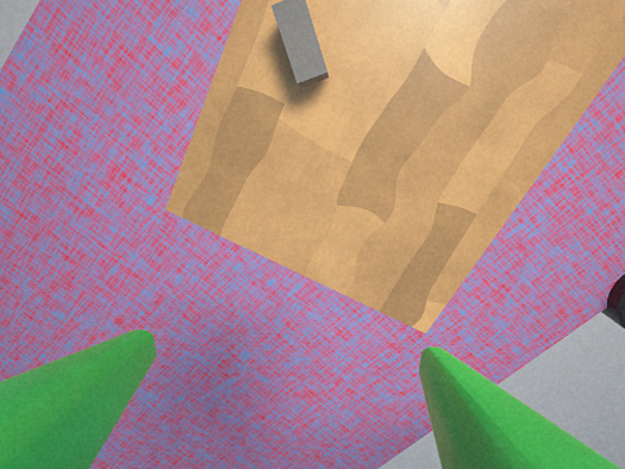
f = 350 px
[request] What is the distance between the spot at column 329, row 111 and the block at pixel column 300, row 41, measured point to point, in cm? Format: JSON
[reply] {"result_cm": 7.5}
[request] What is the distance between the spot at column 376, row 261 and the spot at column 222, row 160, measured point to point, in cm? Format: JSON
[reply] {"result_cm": 21.0}
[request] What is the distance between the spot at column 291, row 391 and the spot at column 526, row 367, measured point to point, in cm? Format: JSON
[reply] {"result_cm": 140.2}
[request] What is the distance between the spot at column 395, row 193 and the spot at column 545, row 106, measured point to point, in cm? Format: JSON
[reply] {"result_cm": 17.2}
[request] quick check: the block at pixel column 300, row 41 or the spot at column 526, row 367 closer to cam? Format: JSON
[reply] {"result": "block at pixel column 300, row 41"}
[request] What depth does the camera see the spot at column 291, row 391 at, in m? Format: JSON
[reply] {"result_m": 0.480}
